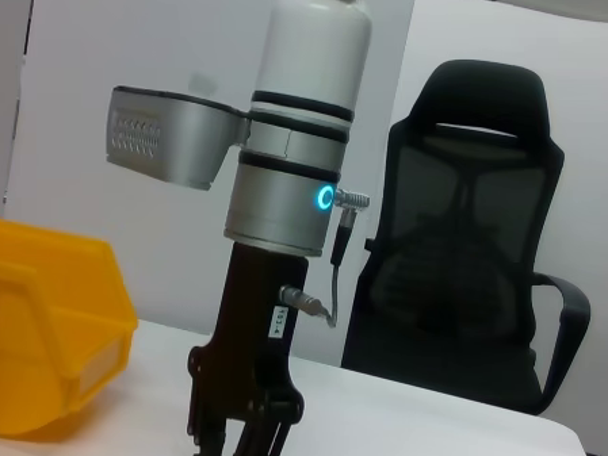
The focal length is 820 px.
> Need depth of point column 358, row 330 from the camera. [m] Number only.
2.20
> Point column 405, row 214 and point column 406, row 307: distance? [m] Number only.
0.26
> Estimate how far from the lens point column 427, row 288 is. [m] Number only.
2.31
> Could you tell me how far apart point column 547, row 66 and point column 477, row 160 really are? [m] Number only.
0.36
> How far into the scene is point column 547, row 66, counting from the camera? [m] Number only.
2.43
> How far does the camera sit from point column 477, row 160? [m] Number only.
2.34
